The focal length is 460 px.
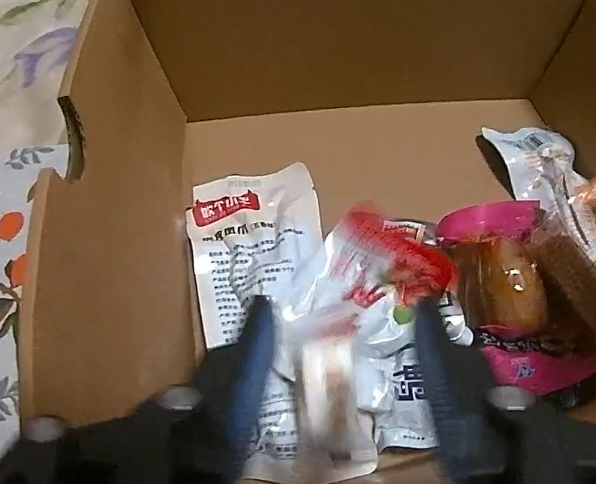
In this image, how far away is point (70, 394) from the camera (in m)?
0.106

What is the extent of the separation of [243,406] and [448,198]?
0.223 meters

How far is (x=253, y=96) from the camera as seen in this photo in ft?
0.930

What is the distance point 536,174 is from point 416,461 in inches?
7.75

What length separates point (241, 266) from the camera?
23.4 cm

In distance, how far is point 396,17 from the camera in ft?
0.810

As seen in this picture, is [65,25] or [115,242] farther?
[65,25]

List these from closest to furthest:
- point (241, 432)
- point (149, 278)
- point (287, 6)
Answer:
point (241, 432) → point (149, 278) → point (287, 6)

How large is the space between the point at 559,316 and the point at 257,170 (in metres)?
0.192

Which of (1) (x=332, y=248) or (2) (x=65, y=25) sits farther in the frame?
(2) (x=65, y=25)

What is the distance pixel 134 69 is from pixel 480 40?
0.218m

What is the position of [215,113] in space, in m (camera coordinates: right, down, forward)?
(-0.055, -0.083, 0.291)

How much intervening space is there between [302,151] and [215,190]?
0.062 meters

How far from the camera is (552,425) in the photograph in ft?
0.216

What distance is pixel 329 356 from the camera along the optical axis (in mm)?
191

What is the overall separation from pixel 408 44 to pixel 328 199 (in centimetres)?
11.1

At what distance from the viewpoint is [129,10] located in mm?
201

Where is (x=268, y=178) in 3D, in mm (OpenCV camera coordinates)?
(-18, -37, 269)

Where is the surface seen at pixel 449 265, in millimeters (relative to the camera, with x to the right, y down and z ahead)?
(73, 12, 217)

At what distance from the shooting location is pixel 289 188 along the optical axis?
26.2cm

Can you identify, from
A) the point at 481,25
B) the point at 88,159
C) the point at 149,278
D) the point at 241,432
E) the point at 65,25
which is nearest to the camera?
the point at 241,432

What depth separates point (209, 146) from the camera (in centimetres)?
28.4

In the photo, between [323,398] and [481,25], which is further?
[481,25]
